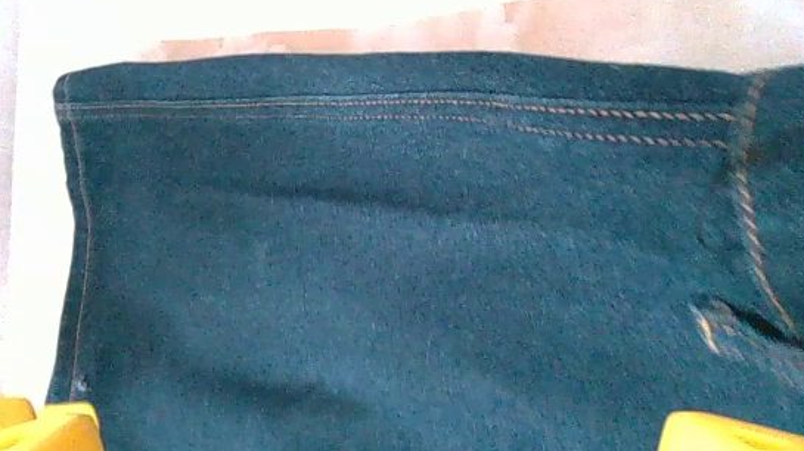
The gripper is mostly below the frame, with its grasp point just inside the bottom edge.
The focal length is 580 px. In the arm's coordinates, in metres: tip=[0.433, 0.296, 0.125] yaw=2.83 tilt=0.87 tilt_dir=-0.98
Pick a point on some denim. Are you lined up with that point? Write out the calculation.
Denim: at (396, 308)
Where the gripper would land if it went straight down: (617, 353)
Error right in the image ≈ -0.083 m
Error up in the image ≈ 0.008 m
Image right, in the arm's axes = (cos(yaw), sin(yaw)) = (cos(2.83), sin(2.83)) = (-0.952, 0.307)
Image up, in the arm's axes = (-sin(yaw), cos(yaw)) = (-0.307, -0.952)
Move = error right · image right + error up · image up = -0.083 · (-0.952, 0.307) + 0.008 · (-0.307, -0.952) = (0.077, -0.033) m
New position = tip + move = (0.433, 0.296) + (0.077, -0.033) = (0.510, 0.263) m
Distance to move = √(0.077² + (-0.033)²) = 0.084 m
Lined up (within 0.02 m)? 0.084 ≥ 0.02, so no
